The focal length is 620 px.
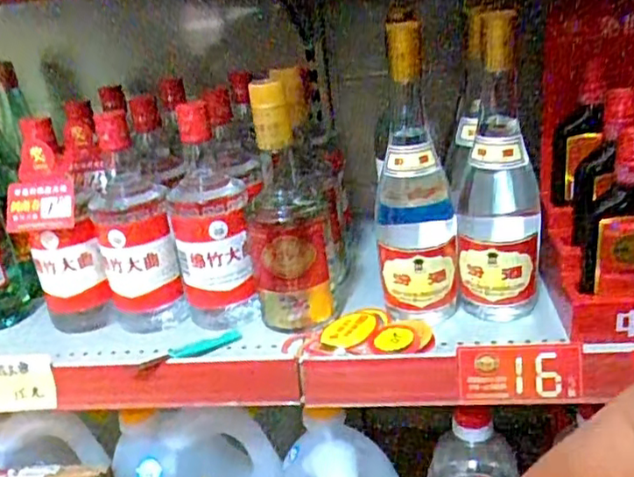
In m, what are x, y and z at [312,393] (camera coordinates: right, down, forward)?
(-0.004, 0.135, 0.538)

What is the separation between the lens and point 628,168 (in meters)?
0.50

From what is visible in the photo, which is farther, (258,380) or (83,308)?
(83,308)

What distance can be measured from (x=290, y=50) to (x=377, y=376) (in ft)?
0.98

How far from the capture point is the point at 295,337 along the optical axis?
593mm

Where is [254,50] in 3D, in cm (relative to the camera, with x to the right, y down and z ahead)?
(-6.0, -18.0, 59.1)

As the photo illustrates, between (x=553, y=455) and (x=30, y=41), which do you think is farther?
(x=30, y=41)

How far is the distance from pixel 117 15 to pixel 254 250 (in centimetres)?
31.5

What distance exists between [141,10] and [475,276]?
43.6 cm

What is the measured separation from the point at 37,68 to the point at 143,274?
0.38 meters

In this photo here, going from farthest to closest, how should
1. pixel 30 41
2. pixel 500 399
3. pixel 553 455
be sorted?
pixel 30 41, pixel 500 399, pixel 553 455

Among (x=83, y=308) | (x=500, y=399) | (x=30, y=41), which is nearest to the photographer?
(x=500, y=399)

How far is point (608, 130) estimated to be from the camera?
21.48 inches

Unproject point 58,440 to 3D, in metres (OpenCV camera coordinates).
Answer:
(-0.289, 0.225, 0.688)

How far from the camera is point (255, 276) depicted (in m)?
0.61

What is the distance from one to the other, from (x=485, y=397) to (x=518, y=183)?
0.912 feet

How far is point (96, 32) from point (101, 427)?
458mm

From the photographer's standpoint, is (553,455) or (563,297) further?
(563,297)

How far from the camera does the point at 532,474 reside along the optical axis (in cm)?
31.7

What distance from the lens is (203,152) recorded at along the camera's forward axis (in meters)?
0.60

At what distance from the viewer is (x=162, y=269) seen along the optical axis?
0.61m

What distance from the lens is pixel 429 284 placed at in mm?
569

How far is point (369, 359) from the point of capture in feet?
1.75
